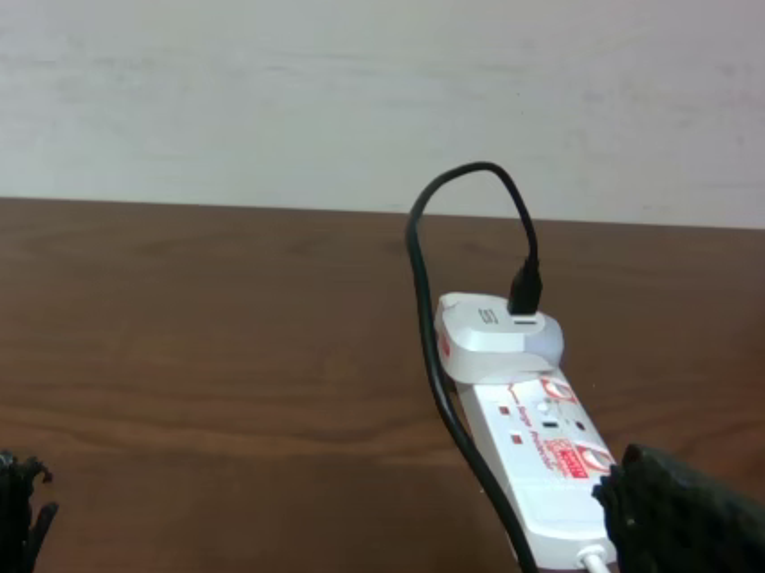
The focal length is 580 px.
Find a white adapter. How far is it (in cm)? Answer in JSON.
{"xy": [541, 448], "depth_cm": 29.8}
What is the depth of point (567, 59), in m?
0.545
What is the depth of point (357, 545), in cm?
27.2
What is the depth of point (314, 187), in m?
0.610
